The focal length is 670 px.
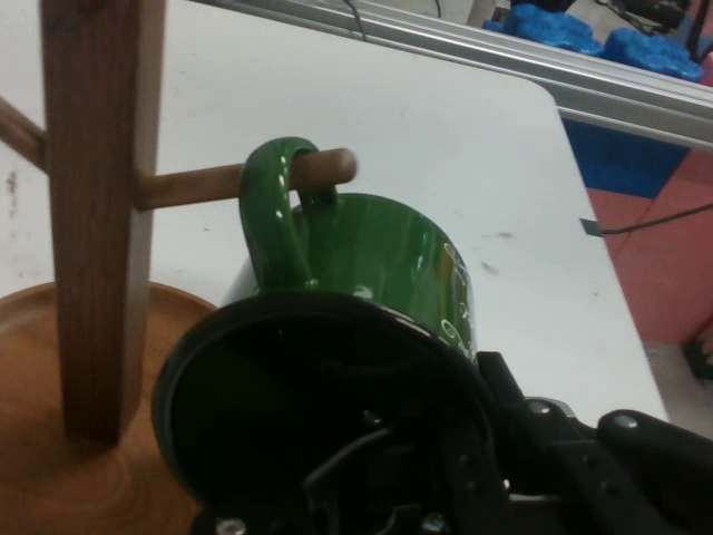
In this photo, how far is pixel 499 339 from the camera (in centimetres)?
38.8

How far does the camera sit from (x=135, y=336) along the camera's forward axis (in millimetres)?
235

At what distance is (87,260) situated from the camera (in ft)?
0.640

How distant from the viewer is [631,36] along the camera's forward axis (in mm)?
946

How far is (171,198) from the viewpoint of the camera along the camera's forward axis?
187 millimetres

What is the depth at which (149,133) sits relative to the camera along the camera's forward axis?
0.579 feet

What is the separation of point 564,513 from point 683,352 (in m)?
1.342

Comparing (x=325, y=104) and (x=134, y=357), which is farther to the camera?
(x=325, y=104)

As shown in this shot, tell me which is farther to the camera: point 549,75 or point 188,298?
point 549,75

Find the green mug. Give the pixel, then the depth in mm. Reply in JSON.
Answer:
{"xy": [379, 250], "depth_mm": 165}

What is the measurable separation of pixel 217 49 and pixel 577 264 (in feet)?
1.058

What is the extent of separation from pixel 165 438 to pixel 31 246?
9.36 inches

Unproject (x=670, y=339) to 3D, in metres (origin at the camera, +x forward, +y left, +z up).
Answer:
(1.280, -0.589, -0.138)

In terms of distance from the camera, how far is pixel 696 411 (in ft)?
3.992

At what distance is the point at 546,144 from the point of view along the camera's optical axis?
556mm

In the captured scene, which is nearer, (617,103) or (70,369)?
(70,369)

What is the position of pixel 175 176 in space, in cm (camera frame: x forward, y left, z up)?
(18.7, 5.0, 2.5)

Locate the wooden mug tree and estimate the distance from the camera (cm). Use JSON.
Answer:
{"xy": [100, 222], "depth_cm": 18.5}

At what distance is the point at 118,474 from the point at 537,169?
15.02 inches
